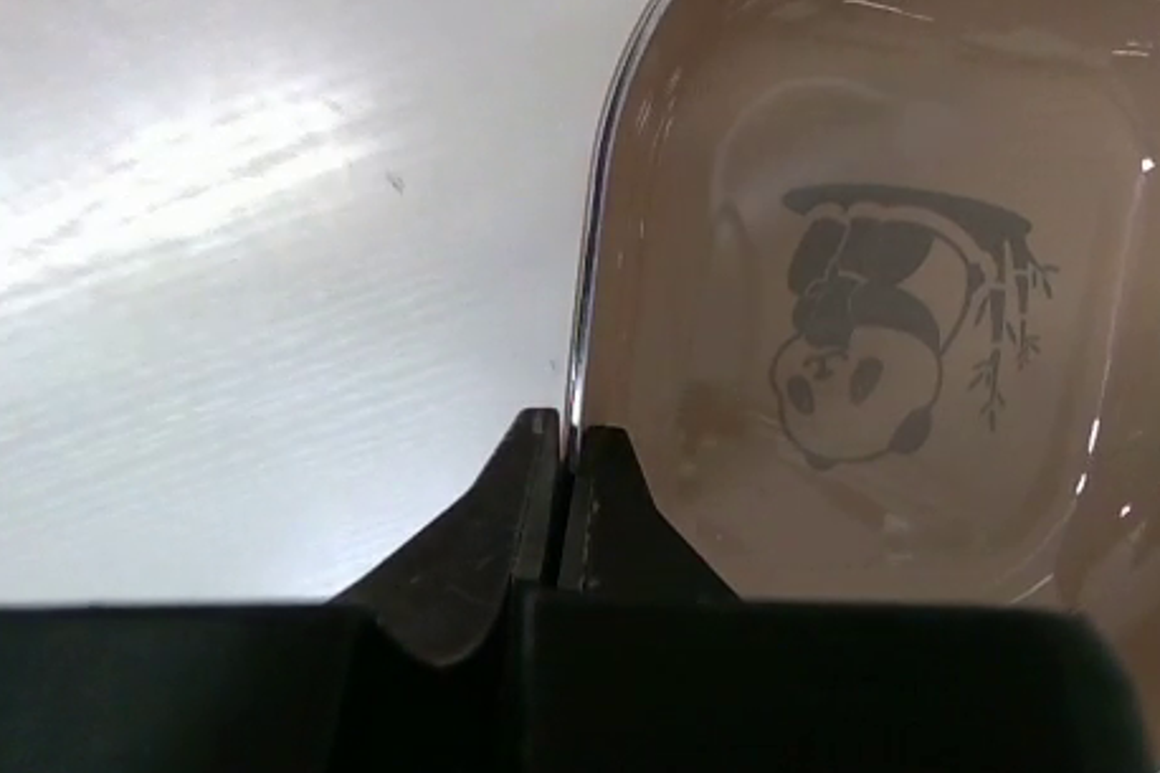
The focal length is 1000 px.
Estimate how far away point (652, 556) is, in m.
0.091
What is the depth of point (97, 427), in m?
0.254
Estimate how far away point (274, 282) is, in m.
0.253
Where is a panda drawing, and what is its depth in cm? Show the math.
Pixel: (900, 269)
Edges: (901, 453), (921, 191)
Size in pixels = sqrt((921 - 901)^2 + (453 - 191)^2) = 263 px
Physical size: about 5.0 cm
Depth = focal length * physical size / size in pixels = 1000 * 5.0 / 263 = 19.0 cm
